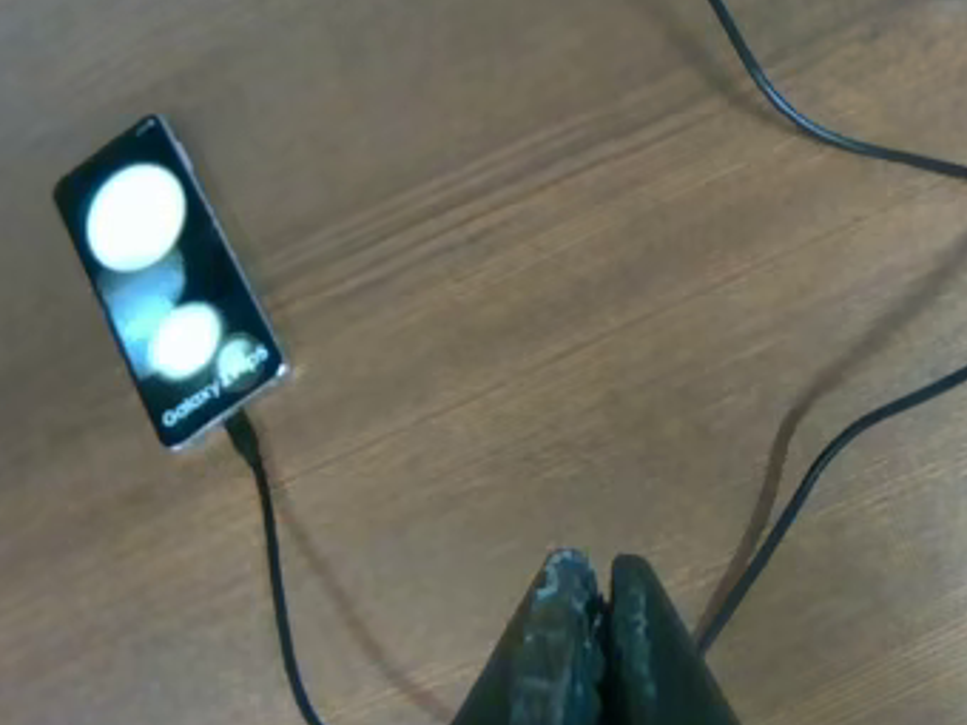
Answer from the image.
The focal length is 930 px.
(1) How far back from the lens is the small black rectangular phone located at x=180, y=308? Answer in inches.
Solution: 17.4
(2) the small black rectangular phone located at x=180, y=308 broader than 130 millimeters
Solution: No
